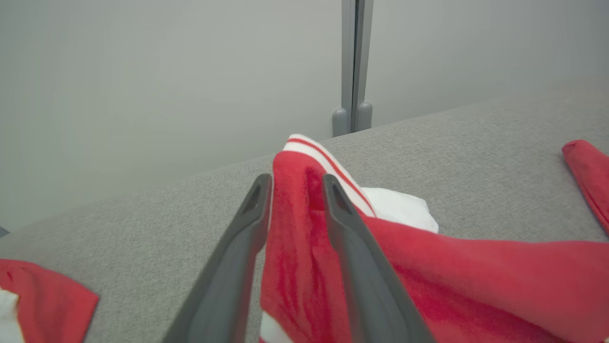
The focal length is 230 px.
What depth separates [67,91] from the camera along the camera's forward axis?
409mm

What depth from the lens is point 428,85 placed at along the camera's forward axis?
58.9cm

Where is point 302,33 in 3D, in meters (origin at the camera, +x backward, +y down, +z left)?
(-0.442, -0.253, 0.004)

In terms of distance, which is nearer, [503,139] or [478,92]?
[503,139]

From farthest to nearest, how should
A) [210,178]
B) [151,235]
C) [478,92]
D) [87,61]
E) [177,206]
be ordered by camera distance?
[478,92], [87,61], [210,178], [177,206], [151,235]

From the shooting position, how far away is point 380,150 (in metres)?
0.28

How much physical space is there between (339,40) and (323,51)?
0.04m

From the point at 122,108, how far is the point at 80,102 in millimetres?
71

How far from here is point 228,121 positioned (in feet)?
1.72

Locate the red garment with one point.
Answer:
(294, 247)

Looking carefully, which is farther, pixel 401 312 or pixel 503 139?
pixel 503 139

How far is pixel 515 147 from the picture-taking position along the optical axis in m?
0.25

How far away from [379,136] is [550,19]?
65.1 cm

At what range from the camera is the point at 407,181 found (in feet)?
0.75

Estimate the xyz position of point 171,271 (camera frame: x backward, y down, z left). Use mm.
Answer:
(-189, 88, 111)

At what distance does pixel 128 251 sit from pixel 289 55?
0.41 meters

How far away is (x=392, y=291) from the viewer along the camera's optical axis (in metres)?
0.06

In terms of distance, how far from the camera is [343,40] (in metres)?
0.47
